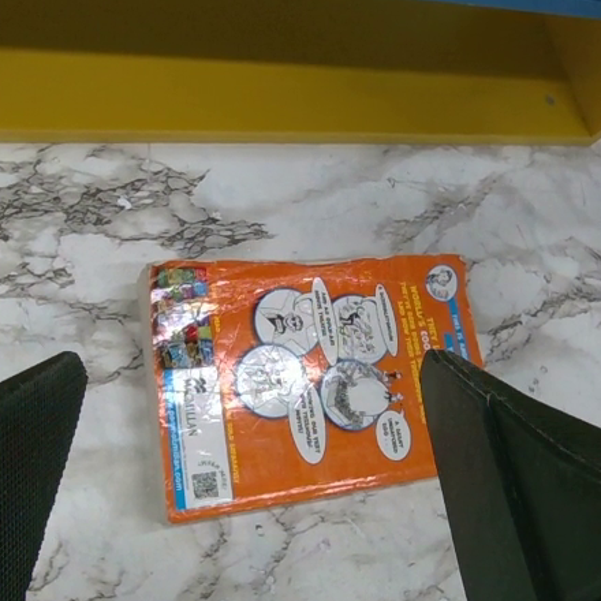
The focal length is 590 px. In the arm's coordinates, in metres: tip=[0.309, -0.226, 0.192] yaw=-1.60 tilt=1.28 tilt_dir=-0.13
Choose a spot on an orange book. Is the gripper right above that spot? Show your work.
Orange book: at (292, 343)
Where the gripper would land: (160, 444)
Gap right in the picture: about 0.066 m
Gap up in the picture: about 0.056 m
Picture right, in the arm's axes = (cos(yaw), sin(yaw)) = (cos(-1.60), sin(-1.60)) = (-0.029, -1.000)
Picture up, in the arm's axes = (-sin(yaw), cos(yaw)) = (1.000, -0.029)
Move = gap right * picture right + gap up * picture up = 0.066 * (-0.029, -1.000) + 0.056 * (1.000, -0.029) = (0.054, -0.068) m
New position = tip + move = (0.309, -0.226) + (0.054, -0.068) = (0.363, -0.294) m
Distance to move = sqrt(0.054^2 + (-0.068)^2) = 0.087 m
Lined up (within 0.02 m)? 0.087 >= 0.02, so no
